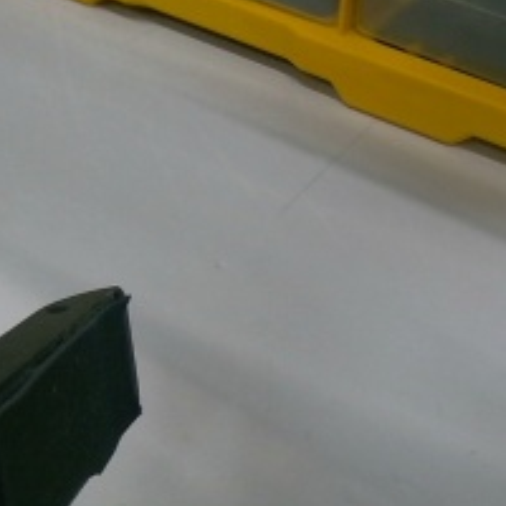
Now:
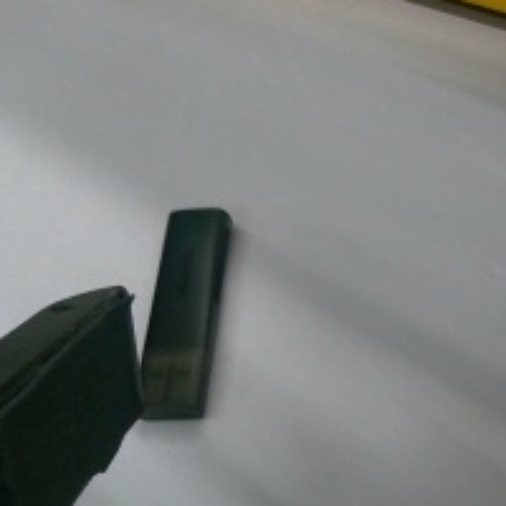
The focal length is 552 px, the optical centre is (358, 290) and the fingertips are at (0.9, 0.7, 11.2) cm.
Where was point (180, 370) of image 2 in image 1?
out of view
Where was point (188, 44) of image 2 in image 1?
out of view
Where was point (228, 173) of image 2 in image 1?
out of view
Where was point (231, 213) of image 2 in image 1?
out of view
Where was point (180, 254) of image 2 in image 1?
out of view
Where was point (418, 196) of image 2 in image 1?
[162, 199]
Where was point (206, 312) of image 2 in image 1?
out of view
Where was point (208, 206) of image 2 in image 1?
out of view
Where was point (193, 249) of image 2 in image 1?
out of view
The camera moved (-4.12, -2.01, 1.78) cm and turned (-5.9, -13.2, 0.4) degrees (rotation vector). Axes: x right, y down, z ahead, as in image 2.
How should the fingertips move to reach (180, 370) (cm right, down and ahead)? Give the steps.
In image 1: out of view, so can't triangulate
Depth ≈ 13.3 cm
Right of the camera = (x - centre x) * depth / focal length = (180 - 358) * 13.3 / 552 = -4.3 cm
Down from the camera = (y - centre y) * depth / focal length = (370 - 290) * 13.3 / 552 = 1.9 cm
From the fingertips = (right, down, depth) - fingertips = (-4.3, 1.9, 13.3) - (0.9, 0.7, 11.2) = (-5.2, 1.2, 2.1) cm
Between the fingers? no
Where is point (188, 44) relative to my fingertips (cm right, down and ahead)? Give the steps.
In image 1: out of view, so can't triangulate
Depth ≈ 22.5 cm
Right of the camera = (x - centre x) * depth / focal length = (188 - 358) * 22.5 / 552 = -6.9 cm
Down from the camera = (y - centre y) * depth / focal length = (44 - 290) * 22.5 / 552 = -10.0 cm
From the fingertips = (right, down, depth) - fingertips = (-6.9, -10.0, 22.5) - (0.9, 0.7, 11.2) = (-7.8, -10.7, 11.3) cm
Between the fingers? no
